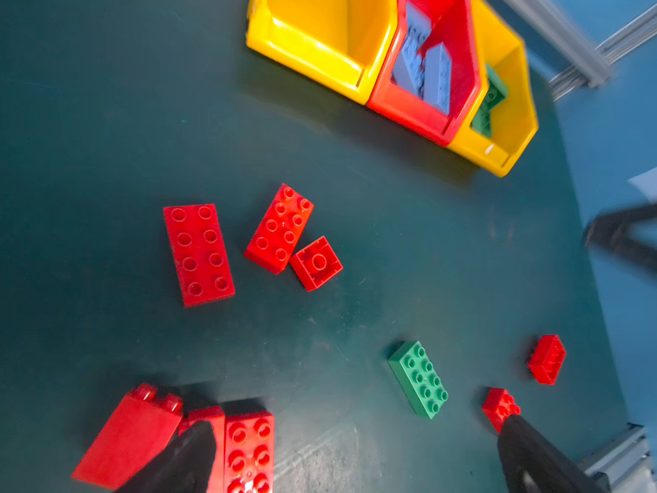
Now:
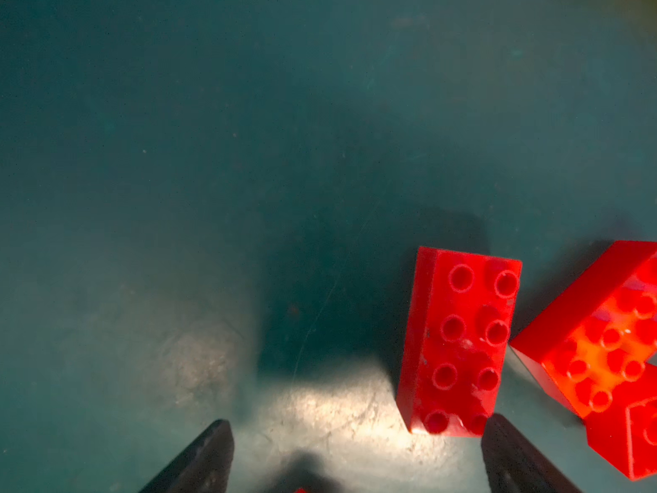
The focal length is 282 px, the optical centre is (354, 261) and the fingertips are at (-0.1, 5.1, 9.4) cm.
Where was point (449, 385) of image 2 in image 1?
[194, 268]
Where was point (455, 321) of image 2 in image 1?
[183, 235]
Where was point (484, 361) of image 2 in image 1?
[210, 251]
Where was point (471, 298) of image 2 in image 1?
[188, 223]
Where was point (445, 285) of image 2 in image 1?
[171, 220]
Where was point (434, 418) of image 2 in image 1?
[193, 287]
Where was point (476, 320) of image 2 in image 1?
[197, 233]
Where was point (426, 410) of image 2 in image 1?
[185, 283]
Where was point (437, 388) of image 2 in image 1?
[188, 271]
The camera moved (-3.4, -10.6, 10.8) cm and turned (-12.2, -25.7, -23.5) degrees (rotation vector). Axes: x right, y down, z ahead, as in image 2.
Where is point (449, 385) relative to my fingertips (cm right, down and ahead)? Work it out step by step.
Same point in image 1: (194, 268)
Lens distortion: small
With the camera's turn undone = (194, 268) rotated by (12.2, 25.7, 23.5) degrees = (350, 176)
Disparity in y = 176 - 385 = -209 px
Pixels from centre = 176 - 261 = -85 px
Depth = (focal length * move down - pixels from centre * move ahead) / disparity = (282 * (-10.6) - (-85) * 10.8) / (-209) = (-2989.2 - (-918)) / (-209) = -2071.2 / (-209) = 9.9 cm
Right of the camera ≈ 3.4 cm
Down from the camera ≈ 4.0 cm
Offset = (right, down, depth) - fingertips = (3.4, 4.0, 9.9) - (-0.1, 5.1, 9.4) = (3.5, -1.1, 0.5) cm
Between the fingers? maybe
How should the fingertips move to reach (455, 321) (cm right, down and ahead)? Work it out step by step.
Same point in image 1: (183, 235)
Lens distortion: small
With the camera's turn undone = (183, 235) rotated by (12.2, 25.7, 23.5) degrees = (352, 143)
Disparity in y = 143 - 321 = -178 px
Pixels from centre = 143 - 261 = -118 px
Depth = (focal length * move down - pixels from centre * move ahead) / disparity = (282 * (-10.6) - (-118) * 10.8) / (-178) = (-2989.2 - (-1274.4)) / (-178) = -1714.8 / (-178) = 9.6 cm
Right of the camera ≈ 3.5 cm
Down from the camera ≈ 1.9 cm
Offset = (right, down, depth) - fingertips = (3.5, 1.9, 9.6) - (-0.1, 5.1, 9.4) = (3.6, -3.2, 0.2) cm
Between the fingers? no
